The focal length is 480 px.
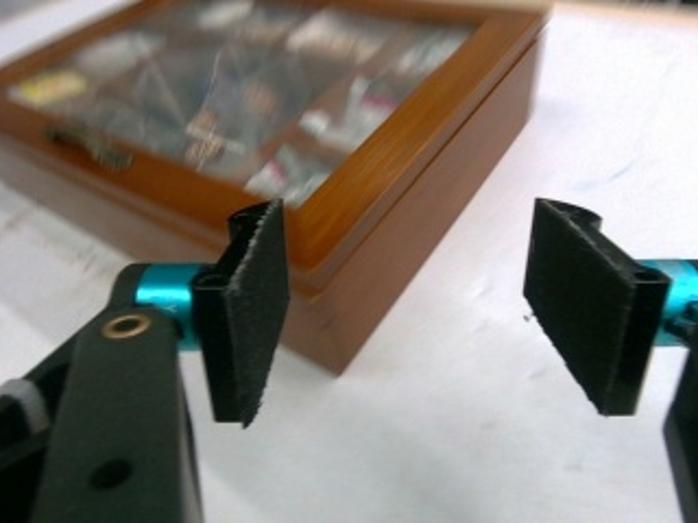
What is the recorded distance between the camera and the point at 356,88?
223mm

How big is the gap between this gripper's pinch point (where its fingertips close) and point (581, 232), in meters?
0.04

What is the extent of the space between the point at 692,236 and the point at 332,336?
0.545 feet

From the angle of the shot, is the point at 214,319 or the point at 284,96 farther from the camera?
the point at 284,96

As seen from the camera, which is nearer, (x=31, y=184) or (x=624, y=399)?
(x=624, y=399)

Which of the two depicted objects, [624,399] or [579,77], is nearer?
[624,399]

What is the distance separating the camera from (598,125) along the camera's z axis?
263 mm

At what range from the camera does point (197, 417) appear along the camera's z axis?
0.588 ft

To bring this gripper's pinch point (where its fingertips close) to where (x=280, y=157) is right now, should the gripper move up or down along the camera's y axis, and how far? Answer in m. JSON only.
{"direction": "up", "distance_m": 0.049}

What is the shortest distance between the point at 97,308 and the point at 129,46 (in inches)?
6.50

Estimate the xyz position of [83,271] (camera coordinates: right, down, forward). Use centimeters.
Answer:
(-13.1, 0.5, 24.1)

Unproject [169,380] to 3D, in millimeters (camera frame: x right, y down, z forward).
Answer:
(-23, 15, 62)

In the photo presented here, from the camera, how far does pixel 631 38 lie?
32.3cm

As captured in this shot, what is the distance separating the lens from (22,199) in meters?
0.29

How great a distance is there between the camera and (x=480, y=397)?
6.62 inches

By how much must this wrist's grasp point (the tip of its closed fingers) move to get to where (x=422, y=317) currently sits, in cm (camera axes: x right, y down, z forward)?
(1.6, 1.7, 8.3)

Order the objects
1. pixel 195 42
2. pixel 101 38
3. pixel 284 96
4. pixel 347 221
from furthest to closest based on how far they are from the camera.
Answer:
pixel 101 38 > pixel 195 42 > pixel 284 96 > pixel 347 221

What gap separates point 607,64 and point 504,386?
25.0 cm

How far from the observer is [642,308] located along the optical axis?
0.07 meters

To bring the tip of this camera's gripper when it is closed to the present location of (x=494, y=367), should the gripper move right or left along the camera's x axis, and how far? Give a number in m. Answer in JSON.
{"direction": "right", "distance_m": 0.040}

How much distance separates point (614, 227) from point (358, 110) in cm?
12.9

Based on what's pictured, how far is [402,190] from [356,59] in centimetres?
10.9

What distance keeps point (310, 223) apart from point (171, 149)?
0.09 metres

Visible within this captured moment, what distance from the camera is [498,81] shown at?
0.690ft

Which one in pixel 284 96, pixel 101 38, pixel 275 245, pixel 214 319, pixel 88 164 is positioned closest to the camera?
pixel 214 319

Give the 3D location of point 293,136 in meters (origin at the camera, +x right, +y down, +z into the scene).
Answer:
(-0.023, -0.053, 0.203)

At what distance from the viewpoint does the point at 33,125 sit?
22.5cm
